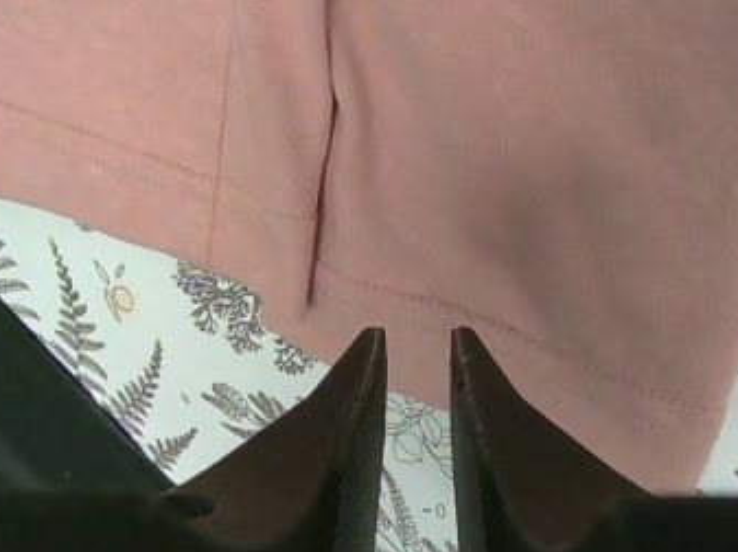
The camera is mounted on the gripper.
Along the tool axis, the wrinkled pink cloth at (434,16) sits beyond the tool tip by 7 cm.
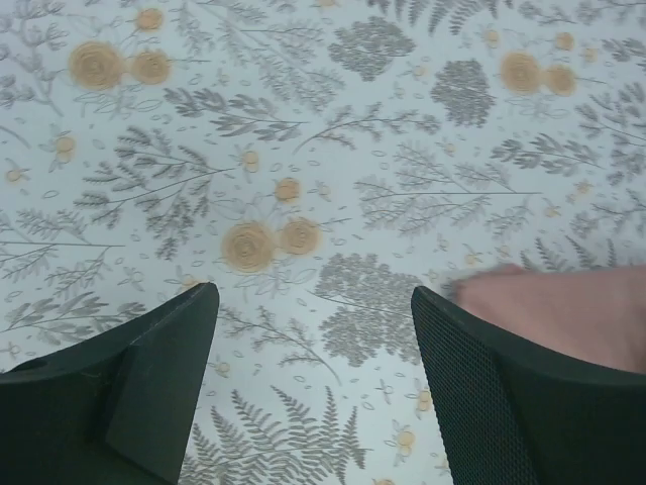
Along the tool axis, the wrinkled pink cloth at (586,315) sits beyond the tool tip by 8 cm.
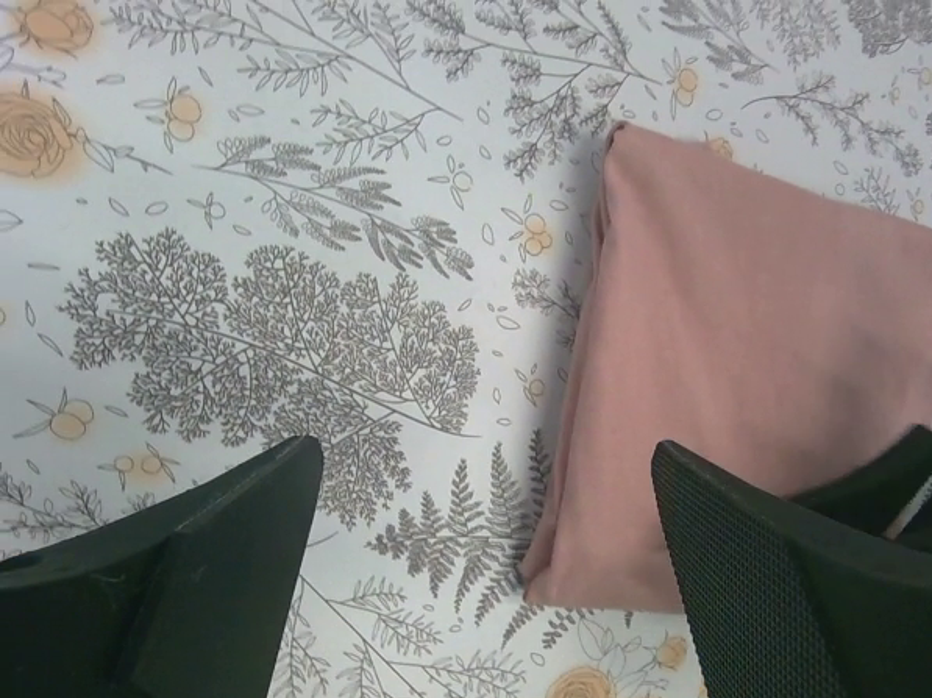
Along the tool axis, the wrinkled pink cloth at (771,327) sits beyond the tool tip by 13 cm.
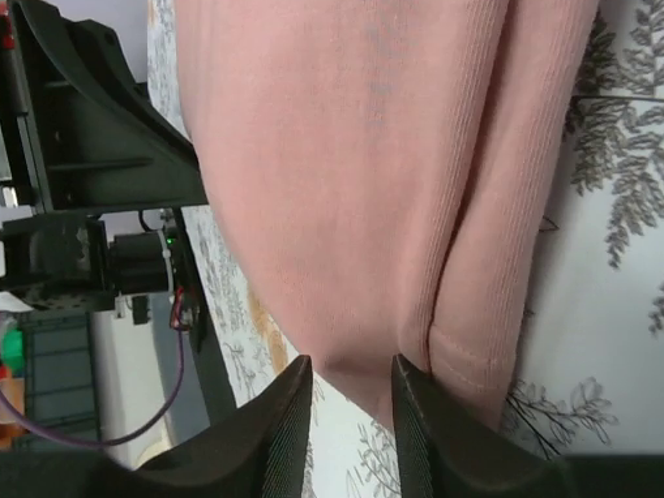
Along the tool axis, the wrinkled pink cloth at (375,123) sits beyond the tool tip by 3 cm.
